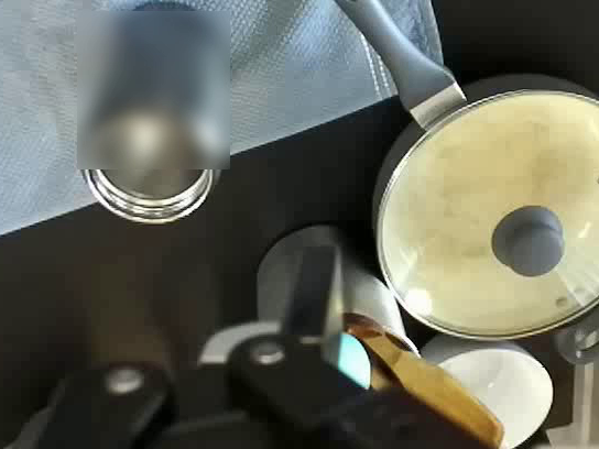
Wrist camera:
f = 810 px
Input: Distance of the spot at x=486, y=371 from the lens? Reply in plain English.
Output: The range from the camera to the spot at x=486, y=371 is 82.1 centimetres.
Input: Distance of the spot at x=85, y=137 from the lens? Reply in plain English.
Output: The range from the camera to the spot at x=85, y=137 is 50.5 centimetres.
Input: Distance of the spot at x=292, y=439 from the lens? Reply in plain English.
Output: The range from the camera to the spot at x=292, y=439 is 10.3 centimetres.
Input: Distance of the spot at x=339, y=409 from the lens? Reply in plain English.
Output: The range from the camera to the spot at x=339, y=409 is 9.9 centimetres.
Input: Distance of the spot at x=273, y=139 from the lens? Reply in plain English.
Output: The range from the camera to the spot at x=273, y=139 is 73.4 centimetres.
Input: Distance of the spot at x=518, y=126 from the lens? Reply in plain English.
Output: The range from the camera to the spot at x=518, y=126 is 67.8 centimetres.
